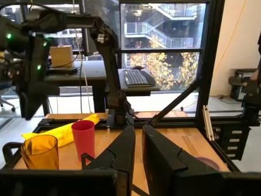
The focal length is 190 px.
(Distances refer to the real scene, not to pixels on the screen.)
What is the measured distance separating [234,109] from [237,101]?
432 mm

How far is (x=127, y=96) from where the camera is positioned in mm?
1243

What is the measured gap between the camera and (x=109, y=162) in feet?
0.200

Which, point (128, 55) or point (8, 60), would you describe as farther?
point (128, 55)

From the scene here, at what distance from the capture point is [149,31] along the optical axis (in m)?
3.352

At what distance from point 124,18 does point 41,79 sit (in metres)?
3.131

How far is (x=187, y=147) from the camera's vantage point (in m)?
0.722

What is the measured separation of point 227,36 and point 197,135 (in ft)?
10.483

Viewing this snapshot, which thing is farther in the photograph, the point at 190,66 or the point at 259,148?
the point at 190,66

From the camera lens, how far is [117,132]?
823 millimetres

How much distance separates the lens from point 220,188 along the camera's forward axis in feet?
0.117

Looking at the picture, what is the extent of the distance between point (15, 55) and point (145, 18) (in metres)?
3.192

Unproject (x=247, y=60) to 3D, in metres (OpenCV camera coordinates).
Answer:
(2.180, -0.705, 3.531)

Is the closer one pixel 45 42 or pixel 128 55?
pixel 45 42

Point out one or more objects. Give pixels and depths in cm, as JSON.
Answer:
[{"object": "keyboard", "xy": [136, 78], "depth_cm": 137.7}]

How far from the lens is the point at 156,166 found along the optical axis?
0.074 metres

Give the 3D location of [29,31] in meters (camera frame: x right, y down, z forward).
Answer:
(-0.239, -0.155, 0.424)

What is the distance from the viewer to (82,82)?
1149 mm
